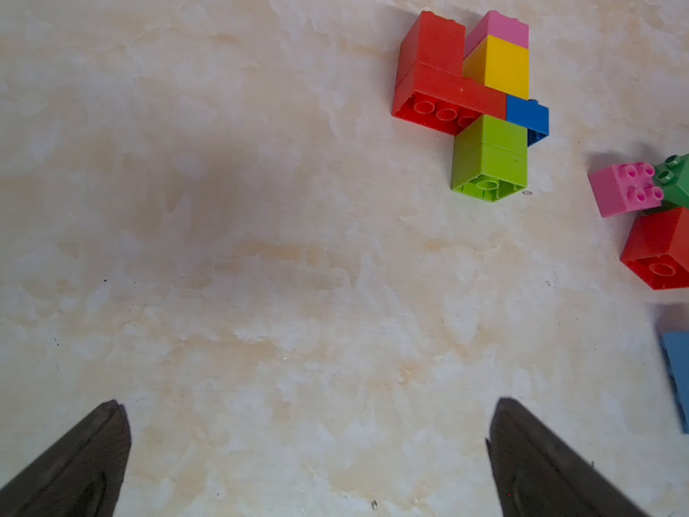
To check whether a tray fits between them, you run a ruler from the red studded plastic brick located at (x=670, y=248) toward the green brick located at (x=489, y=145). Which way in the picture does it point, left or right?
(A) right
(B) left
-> (B)
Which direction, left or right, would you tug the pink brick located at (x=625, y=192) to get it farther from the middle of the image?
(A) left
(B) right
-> (B)
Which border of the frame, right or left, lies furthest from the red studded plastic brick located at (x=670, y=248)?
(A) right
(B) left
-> (B)
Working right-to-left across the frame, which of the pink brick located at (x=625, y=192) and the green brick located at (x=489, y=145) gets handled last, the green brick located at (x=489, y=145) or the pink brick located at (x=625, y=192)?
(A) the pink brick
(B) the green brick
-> (B)
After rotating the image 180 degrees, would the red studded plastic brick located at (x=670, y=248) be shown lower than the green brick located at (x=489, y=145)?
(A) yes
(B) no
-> (B)
